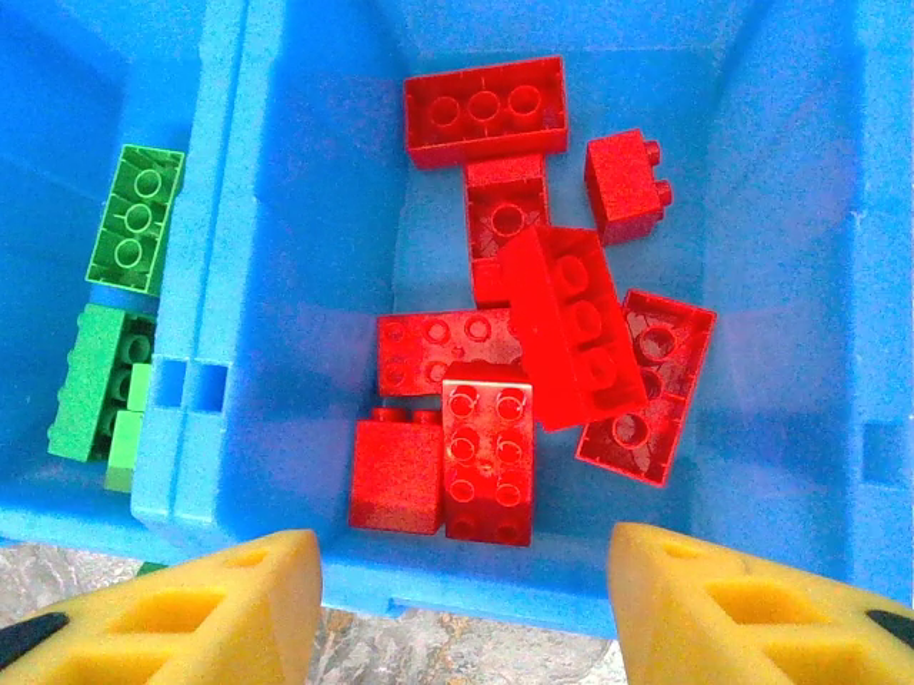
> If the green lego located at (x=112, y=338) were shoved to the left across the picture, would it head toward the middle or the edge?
The edge.
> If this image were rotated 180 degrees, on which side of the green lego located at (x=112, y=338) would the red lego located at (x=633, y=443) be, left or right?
Left.
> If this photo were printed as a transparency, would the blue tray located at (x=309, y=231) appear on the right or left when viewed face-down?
Right.
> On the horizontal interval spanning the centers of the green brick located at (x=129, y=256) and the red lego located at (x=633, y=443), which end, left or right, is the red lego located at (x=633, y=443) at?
Right.
